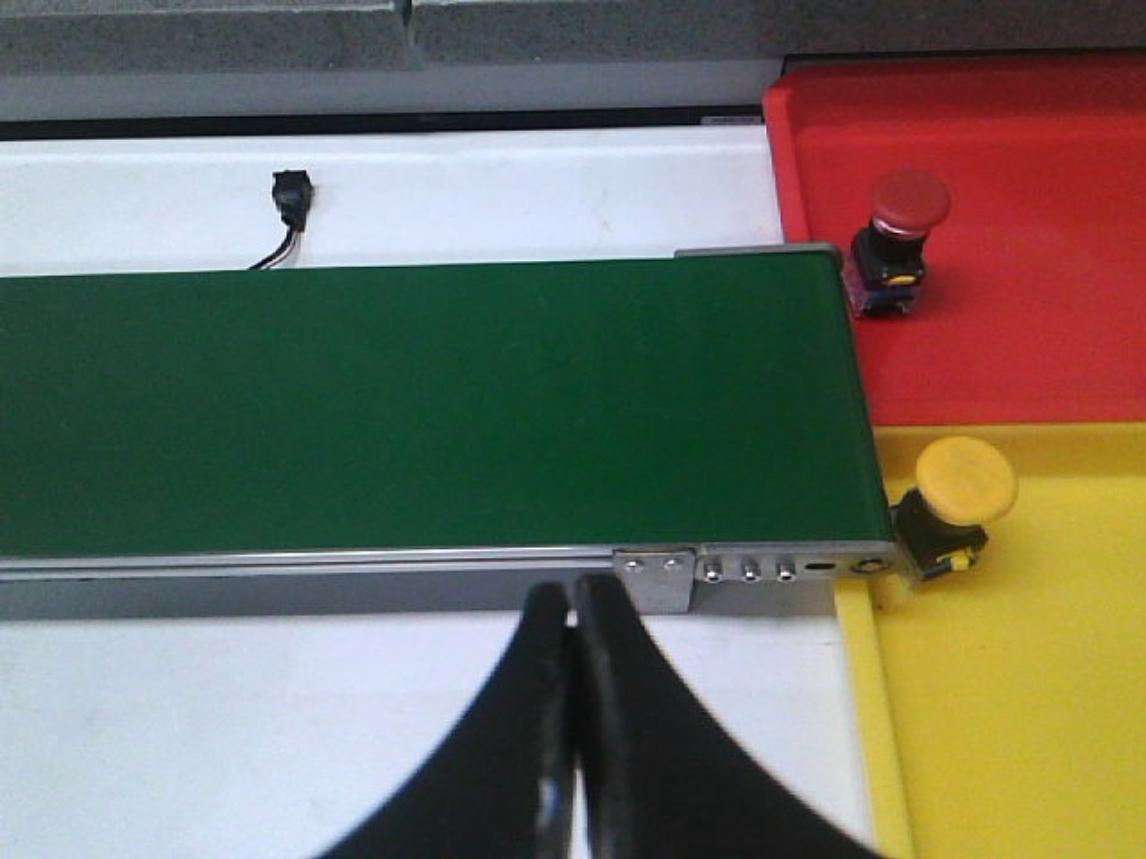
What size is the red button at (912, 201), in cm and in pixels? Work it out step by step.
Real span ~ 3.5 cm
Opposite edges: (872, 201), (949, 201)
Apparent span = 949 - 872 = 77 px
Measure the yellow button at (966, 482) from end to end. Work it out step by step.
Real span ~ 3.6 cm
Opposite edges: (966, 437), (966, 525)
Apparent span = 525 - 437 = 88 px
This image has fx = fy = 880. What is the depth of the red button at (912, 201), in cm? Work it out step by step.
Depth = focal length * real span / apparent span = 880 * 3.5 / 77 = 40.0 cm
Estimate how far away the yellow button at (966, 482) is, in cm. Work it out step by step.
Depth = focal length * real span / apparent span = 880 * 3.6 / 88 = 36.0 cm
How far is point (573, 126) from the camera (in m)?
0.577
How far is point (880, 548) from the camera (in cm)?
33.9
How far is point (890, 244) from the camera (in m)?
0.436
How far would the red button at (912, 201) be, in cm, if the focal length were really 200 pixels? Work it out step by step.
Depth = focal length * real span / apparent span = 200 * 3.5 / 77 = 9.1 cm
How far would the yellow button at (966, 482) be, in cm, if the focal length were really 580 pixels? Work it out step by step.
Depth = focal length * real span / apparent span = 580 * 3.6 / 88 = 23.7 cm
